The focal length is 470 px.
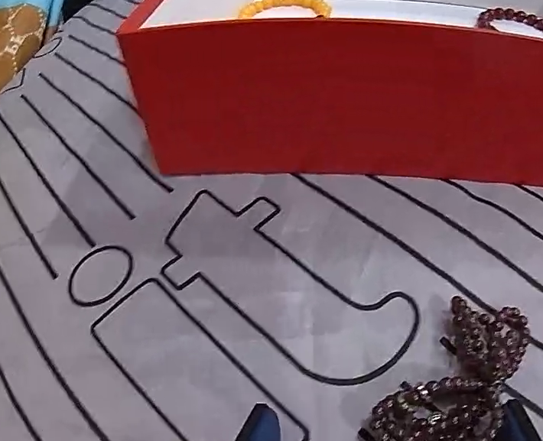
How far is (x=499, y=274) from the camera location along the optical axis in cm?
14.0

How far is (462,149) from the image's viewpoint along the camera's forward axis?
157 millimetres

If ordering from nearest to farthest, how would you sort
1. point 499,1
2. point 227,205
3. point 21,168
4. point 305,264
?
point 305,264 → point 227,205 → point 21,168 → point 499,1

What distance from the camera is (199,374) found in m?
0.133

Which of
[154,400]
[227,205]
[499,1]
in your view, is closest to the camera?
[154,400]

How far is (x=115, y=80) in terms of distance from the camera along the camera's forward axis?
0.815ft

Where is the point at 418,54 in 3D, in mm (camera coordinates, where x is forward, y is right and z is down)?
(131, 42, -51)

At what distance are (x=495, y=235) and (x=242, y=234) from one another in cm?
8.9

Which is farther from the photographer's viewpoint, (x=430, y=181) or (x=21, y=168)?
(x=21, y=168)

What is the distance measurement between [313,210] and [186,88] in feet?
0.205

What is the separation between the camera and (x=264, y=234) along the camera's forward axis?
0.536 ft

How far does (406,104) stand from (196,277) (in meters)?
0.089

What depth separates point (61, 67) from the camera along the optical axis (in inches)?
10.93

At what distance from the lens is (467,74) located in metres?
0.133

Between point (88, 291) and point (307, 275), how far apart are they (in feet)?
0.255

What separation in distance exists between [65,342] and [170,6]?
0.133 meters

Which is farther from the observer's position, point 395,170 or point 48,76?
point 48,76

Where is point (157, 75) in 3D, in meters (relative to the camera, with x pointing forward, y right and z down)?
(0.153, -0.040, -0.049)

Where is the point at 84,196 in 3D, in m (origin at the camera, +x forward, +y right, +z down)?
(0.190, -0.080, -0.012)

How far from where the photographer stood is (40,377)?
13.8cm

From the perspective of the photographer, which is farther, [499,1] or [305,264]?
[499,1]

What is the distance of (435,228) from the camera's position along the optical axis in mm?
155

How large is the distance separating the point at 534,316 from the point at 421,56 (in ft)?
0.291
